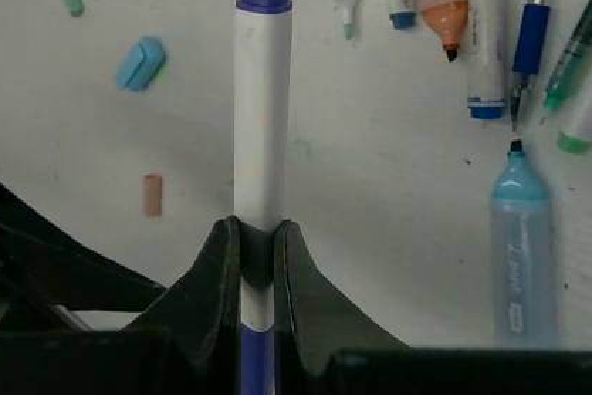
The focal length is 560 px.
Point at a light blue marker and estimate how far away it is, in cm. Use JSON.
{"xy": [518, 208], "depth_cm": 23.5}
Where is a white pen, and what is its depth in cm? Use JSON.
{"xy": [402, 12], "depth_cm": 26.9}
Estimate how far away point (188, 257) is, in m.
0.40
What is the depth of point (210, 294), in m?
0.09
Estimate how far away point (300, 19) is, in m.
0.32
